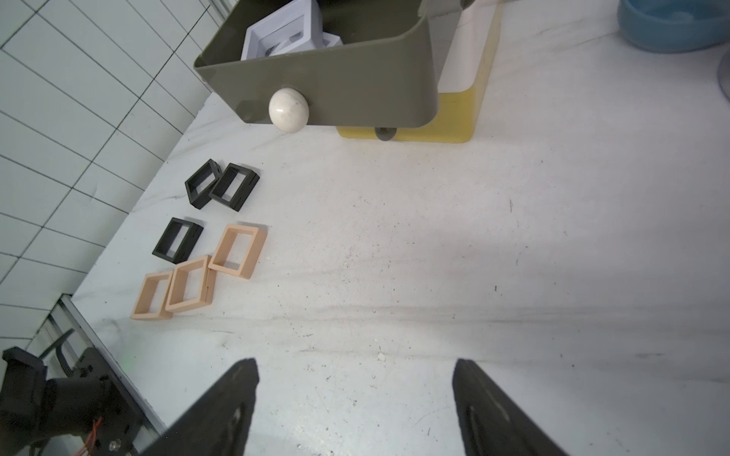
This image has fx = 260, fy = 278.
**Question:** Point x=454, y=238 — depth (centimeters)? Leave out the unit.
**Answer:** 28.1

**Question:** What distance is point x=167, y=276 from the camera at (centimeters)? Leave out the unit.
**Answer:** 41.9

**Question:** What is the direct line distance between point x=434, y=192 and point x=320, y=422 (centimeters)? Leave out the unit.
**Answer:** 26.4

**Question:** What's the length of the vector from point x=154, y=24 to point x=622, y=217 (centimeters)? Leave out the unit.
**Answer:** 84.9

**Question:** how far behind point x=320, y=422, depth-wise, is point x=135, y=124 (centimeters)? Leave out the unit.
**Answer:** 29.9

